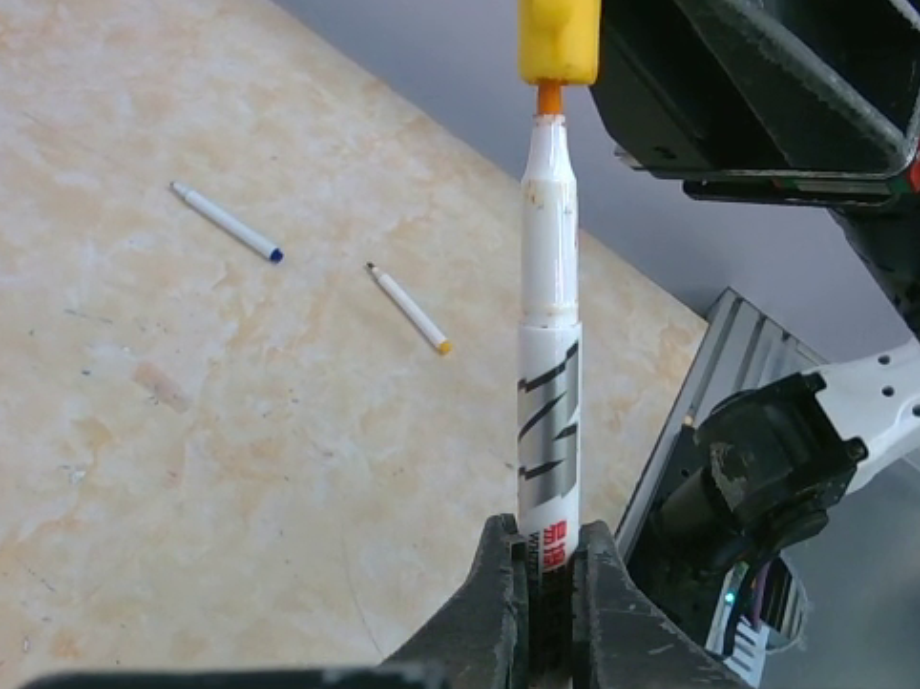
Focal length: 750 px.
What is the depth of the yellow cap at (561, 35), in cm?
9.6
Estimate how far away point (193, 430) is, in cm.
40.8
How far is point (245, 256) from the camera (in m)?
0.488
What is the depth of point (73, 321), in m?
0.409
